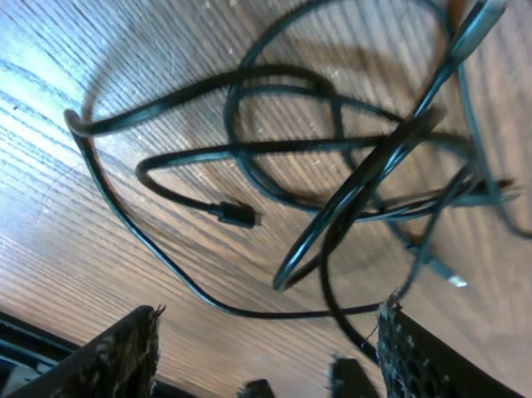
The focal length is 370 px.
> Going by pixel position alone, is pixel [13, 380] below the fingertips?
yes
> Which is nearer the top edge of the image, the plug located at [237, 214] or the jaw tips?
the plug located at [237, 214]
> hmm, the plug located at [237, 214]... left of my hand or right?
left
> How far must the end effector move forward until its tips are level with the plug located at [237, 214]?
approx. 11.7 cm
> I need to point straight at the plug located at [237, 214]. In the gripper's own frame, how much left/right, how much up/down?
2.0 cm left; 3.1 cm down
